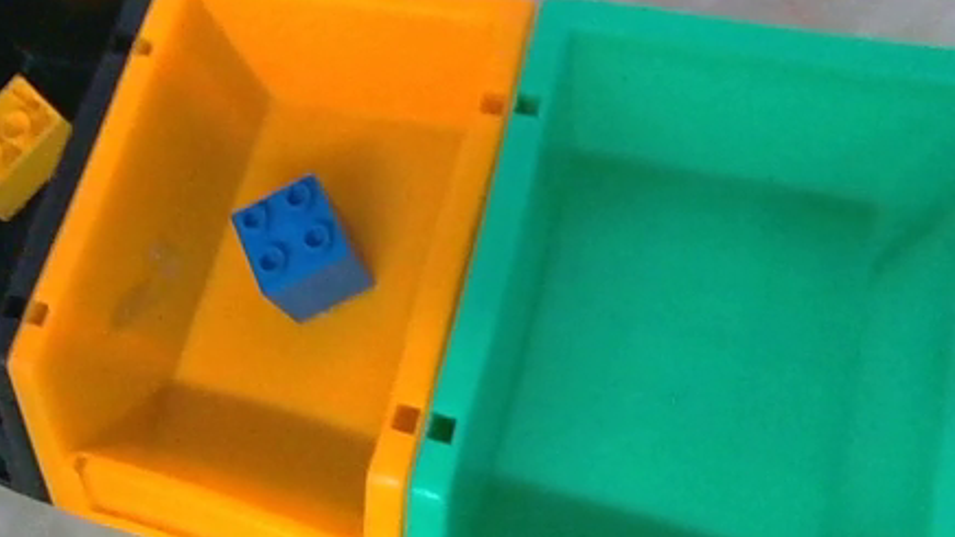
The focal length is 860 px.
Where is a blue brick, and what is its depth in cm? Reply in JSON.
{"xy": [301, 248], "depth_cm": 27.6}
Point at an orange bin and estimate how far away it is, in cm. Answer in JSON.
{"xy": [134, 371], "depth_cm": 28.9}
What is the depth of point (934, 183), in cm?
22.4
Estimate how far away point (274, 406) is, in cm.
30.1
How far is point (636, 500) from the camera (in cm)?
26.4
